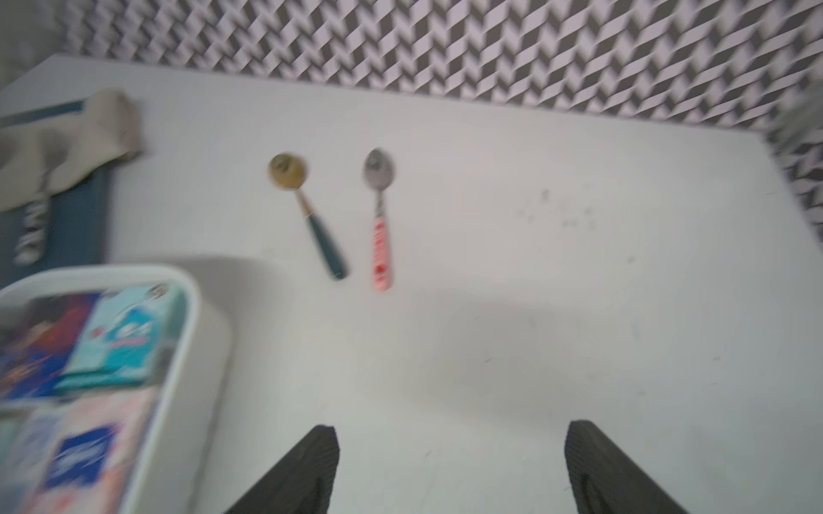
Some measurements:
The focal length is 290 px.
The three-part move needed to put the fingertips on the gold spoon located at 287,169 is 171 millimetres left, 29 millimetres up and 296 millimetres forward.
In the gripper's forward direction, the gap from the tips to the pink-handled spoon located at 379,171 measures 296 millimetres.
Aligning the TCP with the pink-handled spoon located at 379,171 requires a shift to the left.
